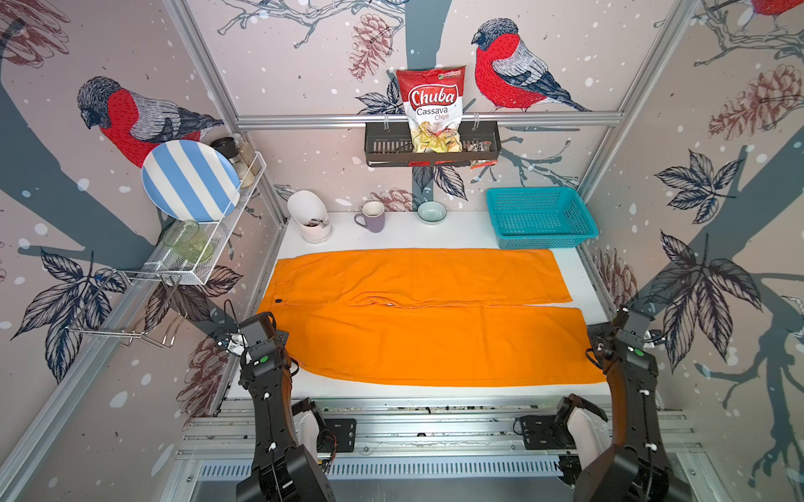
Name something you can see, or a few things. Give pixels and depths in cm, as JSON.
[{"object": "dark lid spice jar", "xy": [227, 145], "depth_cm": 80.5}, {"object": "teal plastic basket", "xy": [534, 217], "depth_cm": 123.6}]
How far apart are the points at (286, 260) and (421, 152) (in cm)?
61.5
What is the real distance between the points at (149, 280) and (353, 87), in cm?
70.2
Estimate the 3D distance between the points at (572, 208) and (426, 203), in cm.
56.1
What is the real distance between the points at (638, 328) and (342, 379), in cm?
71.1
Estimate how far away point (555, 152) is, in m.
1.092
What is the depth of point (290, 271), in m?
1.054
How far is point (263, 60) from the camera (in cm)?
83.4
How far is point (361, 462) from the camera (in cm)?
72.4
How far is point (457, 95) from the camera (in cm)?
82.5
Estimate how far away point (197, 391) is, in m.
0.800
